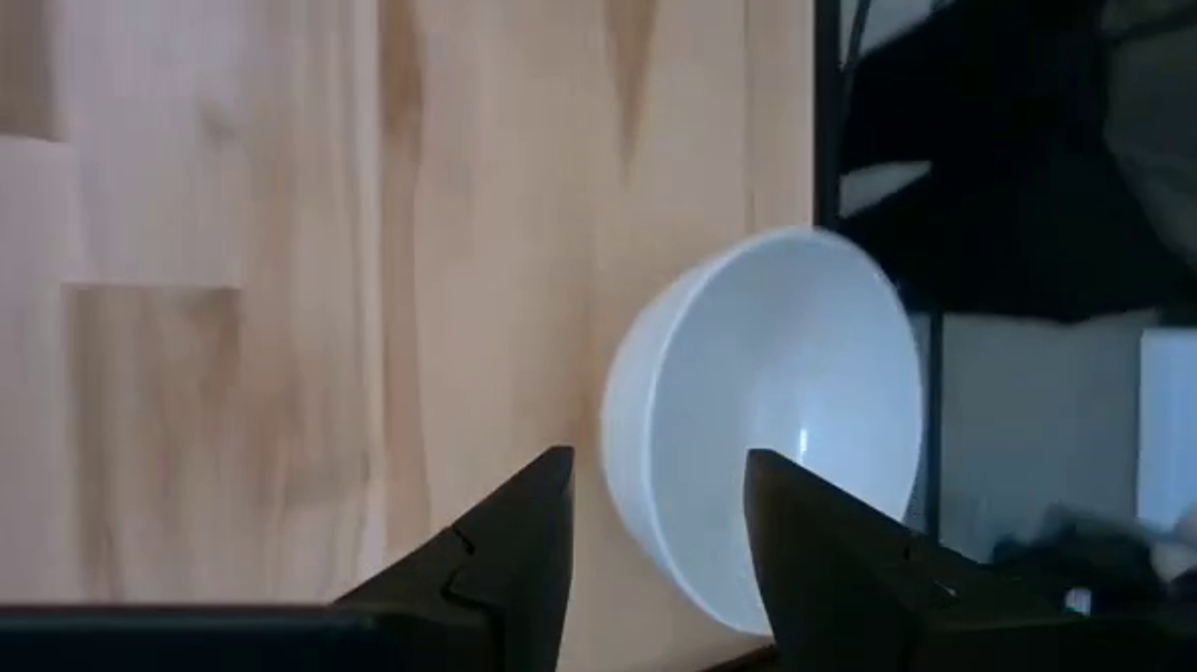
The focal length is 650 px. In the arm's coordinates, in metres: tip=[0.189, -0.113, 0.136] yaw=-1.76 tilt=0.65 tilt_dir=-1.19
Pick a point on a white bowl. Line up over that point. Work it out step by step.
White bowl: pixel (765, 361)
Spot straight below the gripper: (413, 415)
Offset right in the image ~ 0.152 m
Offset up in the image ~ 0.019 m
Image right, in the arm's axes = (cos(yaw), sin(yaw)) = (cos(-1.76), sin(-1.76)) = (-0.188, -0.982)
Image up, in the arm's axes = (-sin(yaw), cos(yaw)) = (0.982, -0.188)
Move = offset right * image right + offset up * image up = 0.152 * (-0.188, -0.982) + 0.019 * (0.982, -0.188) = (-0.010, -0.153) m
New position = tip + move = (0.189, -0.113) + (-0.010, -0.153) = (0.179, -0.266) m
Length of the move = sqrt((-0.010)**2 + (-0.153)**2) = 0.153 m
Lined up already (within 0.02 m)? 0.153 >= 0.02, so no
